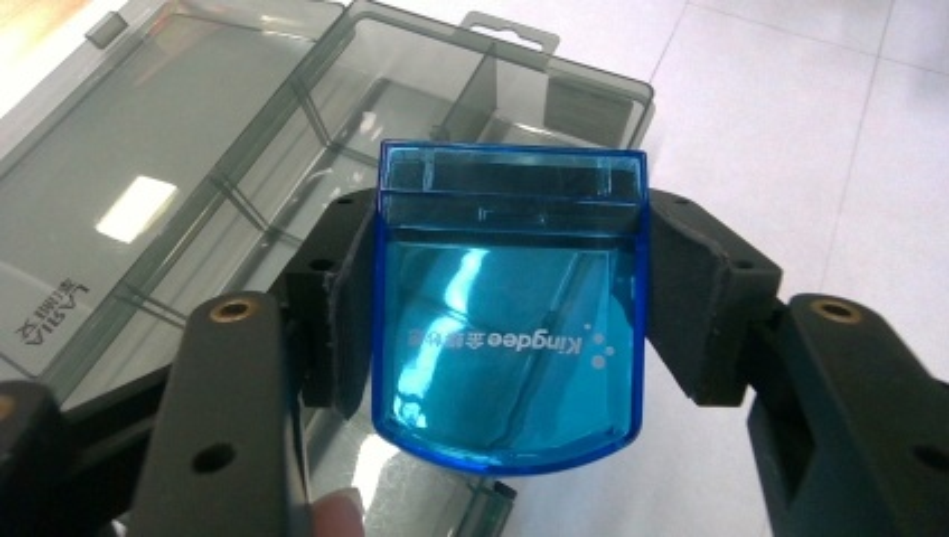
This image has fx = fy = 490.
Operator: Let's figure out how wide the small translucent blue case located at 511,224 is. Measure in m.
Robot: 0.053 metres or so.
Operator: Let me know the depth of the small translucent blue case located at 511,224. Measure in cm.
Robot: Depth: 9.7 centimetres.
